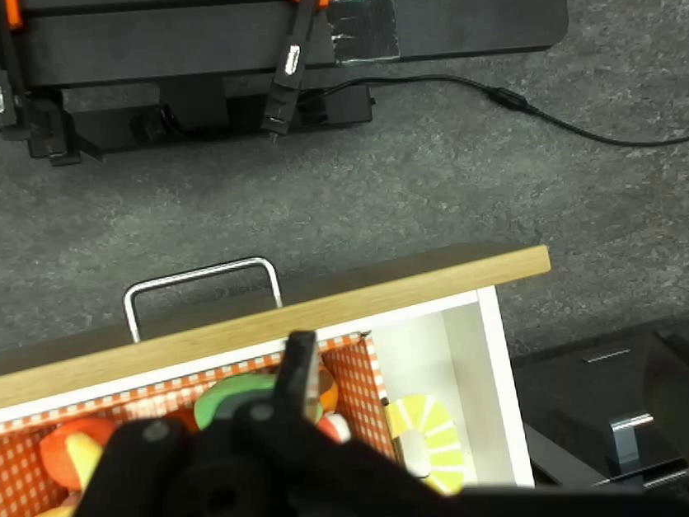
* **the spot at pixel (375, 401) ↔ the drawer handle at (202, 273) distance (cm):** 15.2
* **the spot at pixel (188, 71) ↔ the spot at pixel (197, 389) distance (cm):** 24.0
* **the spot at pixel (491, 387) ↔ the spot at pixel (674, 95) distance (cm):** 114.0
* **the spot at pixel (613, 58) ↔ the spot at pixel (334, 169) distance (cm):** 63.8
